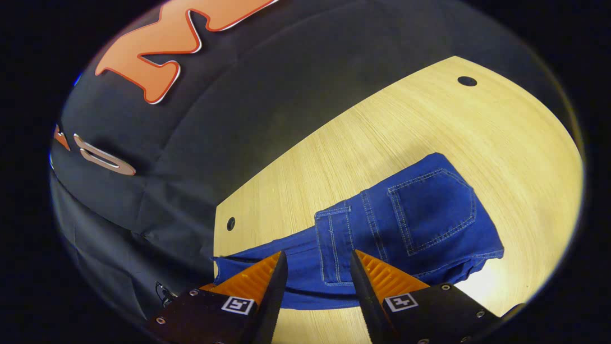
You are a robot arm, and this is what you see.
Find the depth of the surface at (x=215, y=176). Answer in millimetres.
The camera is 554 millimetres from the surface at (x=215, y=176).
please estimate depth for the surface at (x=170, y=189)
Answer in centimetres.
About 54.5 centimetres.
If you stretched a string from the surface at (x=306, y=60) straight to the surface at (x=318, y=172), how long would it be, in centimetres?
~30.4 centimetres
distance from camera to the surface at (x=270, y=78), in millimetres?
Its depth is about 323 millimetres.
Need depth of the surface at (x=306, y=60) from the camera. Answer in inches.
Somewhere near 12.1 inches.
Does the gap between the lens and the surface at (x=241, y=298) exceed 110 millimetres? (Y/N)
N
